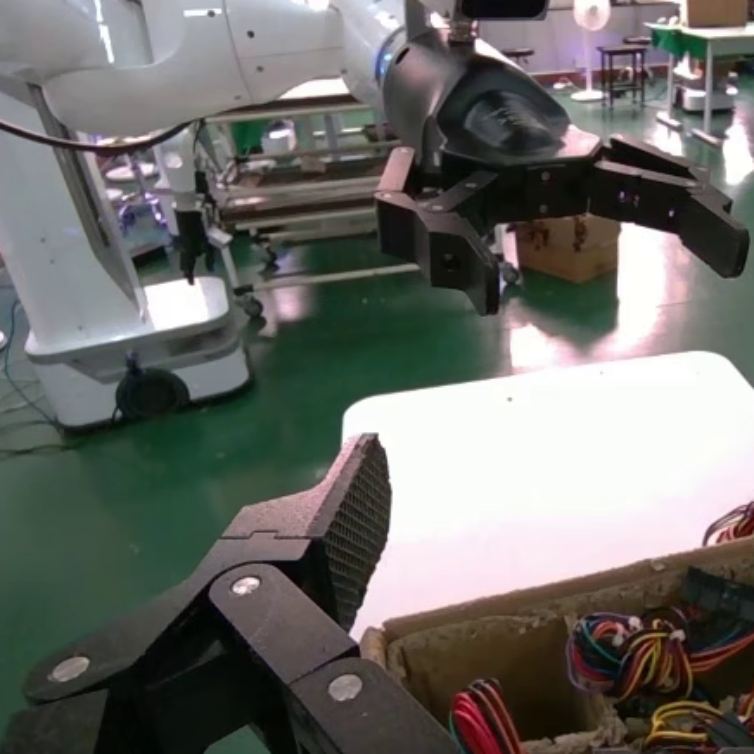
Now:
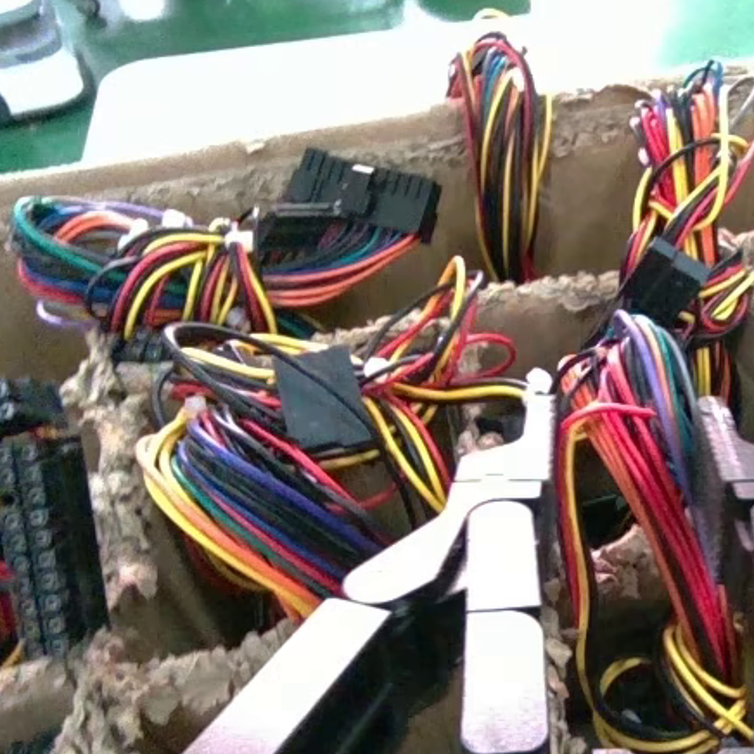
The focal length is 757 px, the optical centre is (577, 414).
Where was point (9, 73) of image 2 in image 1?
[196, 369]
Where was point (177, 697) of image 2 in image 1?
out of view
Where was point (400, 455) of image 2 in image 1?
out of view
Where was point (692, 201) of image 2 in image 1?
out of view
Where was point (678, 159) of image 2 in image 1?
out of view
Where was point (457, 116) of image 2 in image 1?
out of view
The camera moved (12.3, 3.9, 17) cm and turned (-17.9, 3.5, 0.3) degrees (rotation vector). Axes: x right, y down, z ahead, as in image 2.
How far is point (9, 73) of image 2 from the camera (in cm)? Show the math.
Same point in image 1: (196, 369)
Lens distortion: too large to triangulate
Estimated depth ≈ 177.9 cm
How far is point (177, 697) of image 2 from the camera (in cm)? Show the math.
Same point in image 1: out of view, so can't triangulate
Estimated depth ≈ 15.6 cm
